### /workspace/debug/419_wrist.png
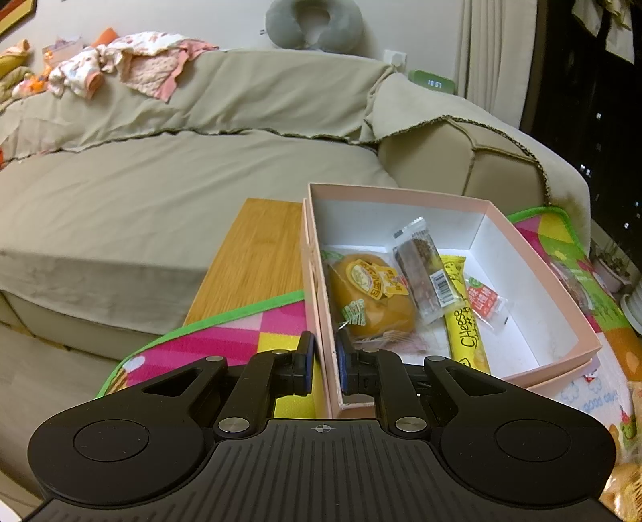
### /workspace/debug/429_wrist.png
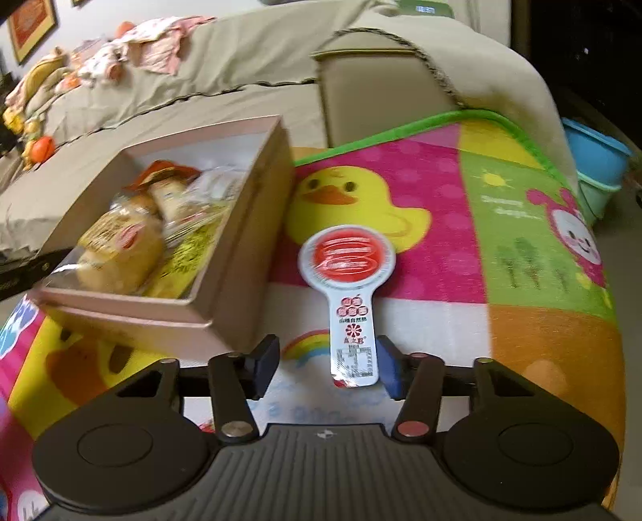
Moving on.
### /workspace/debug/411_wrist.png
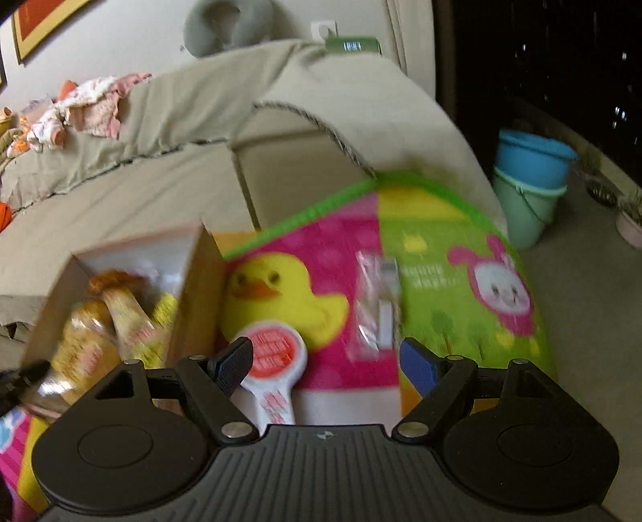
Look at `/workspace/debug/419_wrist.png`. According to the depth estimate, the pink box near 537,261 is 20.7 cm from the camera.
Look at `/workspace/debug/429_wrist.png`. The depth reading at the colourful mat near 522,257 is 19.1 cm.
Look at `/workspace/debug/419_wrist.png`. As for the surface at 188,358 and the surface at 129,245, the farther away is the surface at 129,245.
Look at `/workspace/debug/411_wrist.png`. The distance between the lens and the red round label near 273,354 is 21.5 cm.
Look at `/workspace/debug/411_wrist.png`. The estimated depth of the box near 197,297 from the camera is 22.5 cm.
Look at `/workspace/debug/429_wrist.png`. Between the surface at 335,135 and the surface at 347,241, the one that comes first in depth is the surface at 347,241.
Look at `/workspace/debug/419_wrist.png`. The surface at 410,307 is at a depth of 20.0 cm.
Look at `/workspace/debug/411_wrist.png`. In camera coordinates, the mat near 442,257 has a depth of 28.7 cm.
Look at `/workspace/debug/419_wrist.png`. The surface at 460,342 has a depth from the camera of 19.6 cm.
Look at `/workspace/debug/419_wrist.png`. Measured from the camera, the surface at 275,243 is 30.4 cm away.
